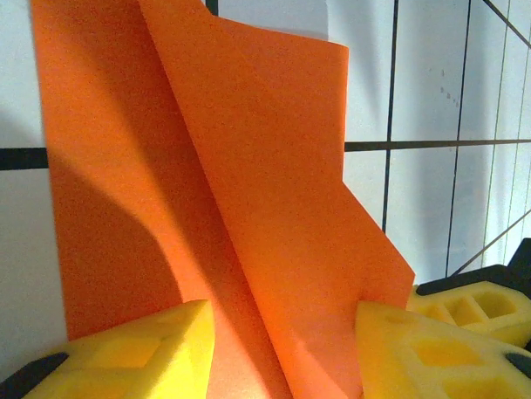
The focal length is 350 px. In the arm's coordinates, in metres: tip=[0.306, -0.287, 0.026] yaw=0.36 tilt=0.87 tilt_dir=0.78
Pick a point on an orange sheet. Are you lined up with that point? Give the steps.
Orange sheet: pixel (315, 255)
Where the gripper would land if it went straight down: (269, 311)
Gap right in the picture ~ 0.005 m
Gap up in the picture ~ 0.017 m
Picture right, in the arm's axes = (cos(yaw), sin(yaw)) = (cos(0.36), sin(0.36)) = (0.936, 0.352)
Picture up, in the arm's axes = (-sin(yaw), cos(yaw)) = (-0.352, 0.936)
Move = gap right * picture right + gap up * picture up = 0.005 * (0.936, 0.352) + 0.017 * (-0.352, 0.936) = (-0.001, 0.018) m
Target = tip + move = (0.306, -0.287) + (-0.001, 0.018) = (0.305, -0.269) m
Length of the move = sqrt((-0.001)**2 + 0.018**2) = 0.018 m
Lined up (within 0.02 m)? 0.018 < 0.02, so yes
